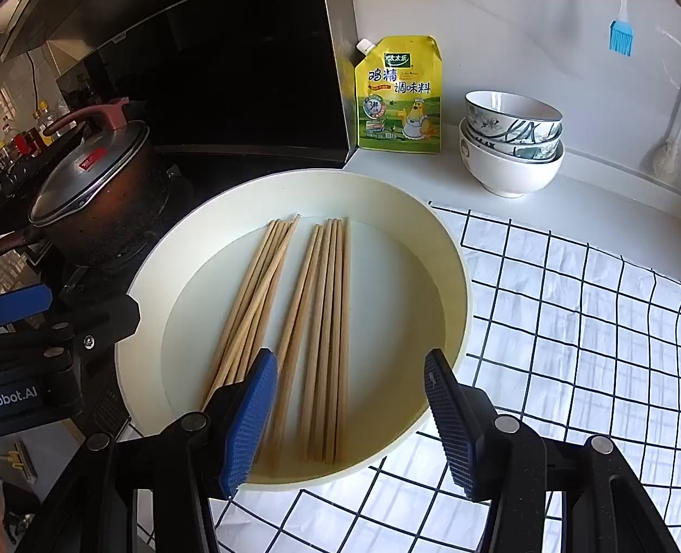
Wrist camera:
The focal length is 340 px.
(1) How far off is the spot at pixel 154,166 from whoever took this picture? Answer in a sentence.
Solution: It's 0.35 metres away.
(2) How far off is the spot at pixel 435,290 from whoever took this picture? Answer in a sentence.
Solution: It's 0.29 metres away.
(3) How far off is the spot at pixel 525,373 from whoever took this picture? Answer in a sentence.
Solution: It's 0.25 metres away.
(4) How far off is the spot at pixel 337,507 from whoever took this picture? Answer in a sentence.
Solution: It's 0.21 metres away.
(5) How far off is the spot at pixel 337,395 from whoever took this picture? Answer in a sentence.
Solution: It's 0.24 metres away.
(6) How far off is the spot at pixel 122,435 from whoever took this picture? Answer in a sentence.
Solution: It's 0.25 metres away.
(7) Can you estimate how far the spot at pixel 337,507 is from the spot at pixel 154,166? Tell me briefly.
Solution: Somewhere around 0.40 metres.
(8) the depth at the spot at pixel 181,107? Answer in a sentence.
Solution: It's about 0.52 metres away.
